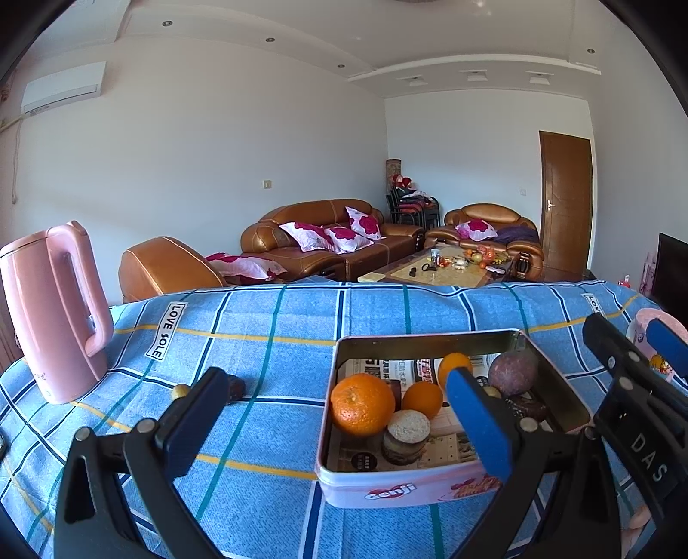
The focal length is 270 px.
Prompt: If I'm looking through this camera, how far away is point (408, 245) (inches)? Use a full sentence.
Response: In camera coordinates, point (408, 245) has a depth of 118.9 inches.

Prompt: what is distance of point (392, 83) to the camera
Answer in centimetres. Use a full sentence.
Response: In camera coordinates, point (392, 83) has a depth of 306.0 centimetres.

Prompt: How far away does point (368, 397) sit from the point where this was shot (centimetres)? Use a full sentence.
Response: The camera sees point (368, 397) at a depth of 16.0 centimetres.

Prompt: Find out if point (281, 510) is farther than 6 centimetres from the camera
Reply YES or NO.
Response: YES

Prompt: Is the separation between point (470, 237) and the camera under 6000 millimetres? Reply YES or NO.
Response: YES

